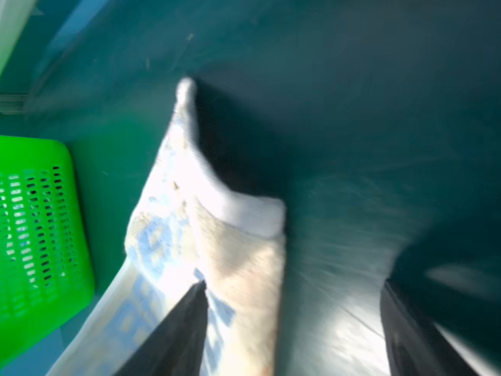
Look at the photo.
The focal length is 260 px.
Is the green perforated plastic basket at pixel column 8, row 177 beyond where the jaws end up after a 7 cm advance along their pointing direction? Yes
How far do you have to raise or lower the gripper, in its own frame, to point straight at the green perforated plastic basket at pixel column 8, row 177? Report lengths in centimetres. Down by 5.5 cm
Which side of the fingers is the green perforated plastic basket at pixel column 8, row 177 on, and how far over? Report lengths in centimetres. Left by 28.3 cm
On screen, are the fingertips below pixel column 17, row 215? Yes
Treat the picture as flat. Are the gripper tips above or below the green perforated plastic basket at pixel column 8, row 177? Below
